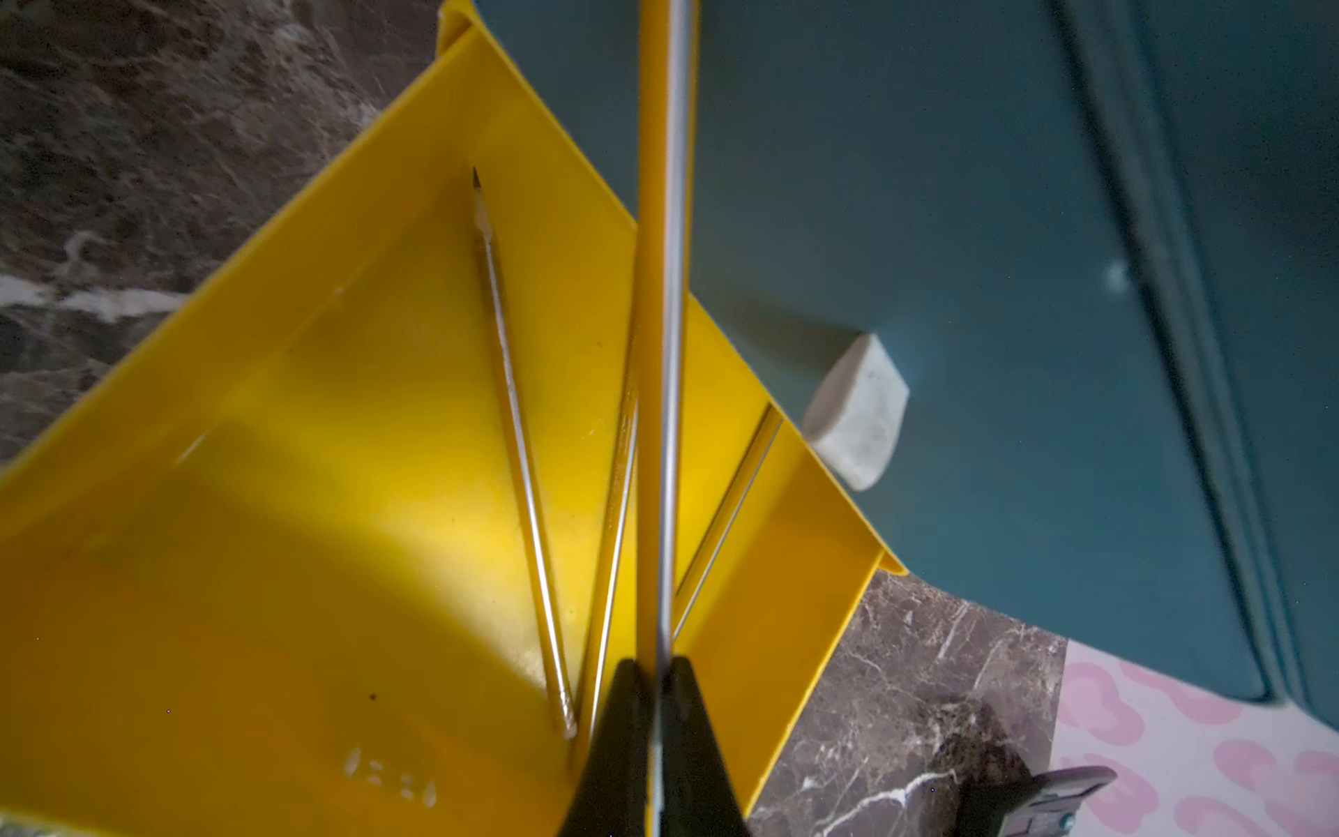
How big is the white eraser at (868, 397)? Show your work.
True size: about 2.1 cm
Edge pixels: (830, 468), (889, 359)
Apparent size = sqrt((889 - 830)^2 + (468 - 359)^2) = 124 px
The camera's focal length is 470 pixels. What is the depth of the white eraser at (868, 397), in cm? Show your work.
Depth = focal length * true size / apparent size = 470 * 2.1 / 124 = 8.0 cm
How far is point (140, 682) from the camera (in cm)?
10.1
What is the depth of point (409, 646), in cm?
15.3
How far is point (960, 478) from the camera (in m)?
0.096
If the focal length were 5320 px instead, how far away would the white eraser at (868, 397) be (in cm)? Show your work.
Depth = focal length * true size / apparent size = 5320 * 2.1 / 124 = 90.1 cm
